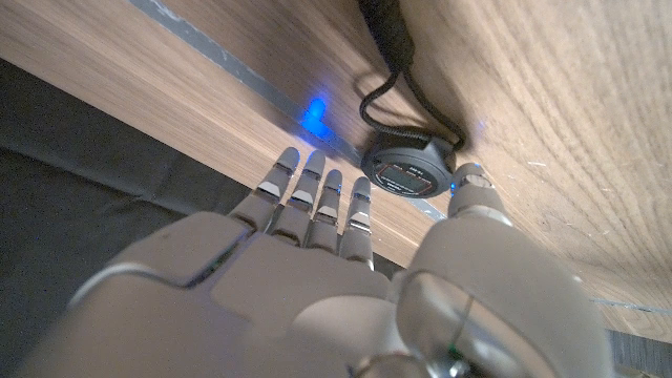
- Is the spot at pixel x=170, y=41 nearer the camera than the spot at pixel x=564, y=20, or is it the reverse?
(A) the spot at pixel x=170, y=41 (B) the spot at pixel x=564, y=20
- (B)
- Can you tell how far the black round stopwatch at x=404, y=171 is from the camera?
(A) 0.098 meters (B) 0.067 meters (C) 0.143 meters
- (C)
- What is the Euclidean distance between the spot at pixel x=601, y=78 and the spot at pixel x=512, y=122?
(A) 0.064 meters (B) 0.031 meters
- (B)
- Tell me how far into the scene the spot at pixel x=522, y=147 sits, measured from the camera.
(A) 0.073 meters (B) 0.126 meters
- (B)
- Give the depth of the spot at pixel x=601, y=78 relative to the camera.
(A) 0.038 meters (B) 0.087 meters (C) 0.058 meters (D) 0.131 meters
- (B)
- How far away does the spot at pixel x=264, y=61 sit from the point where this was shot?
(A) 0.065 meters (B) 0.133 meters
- (B)
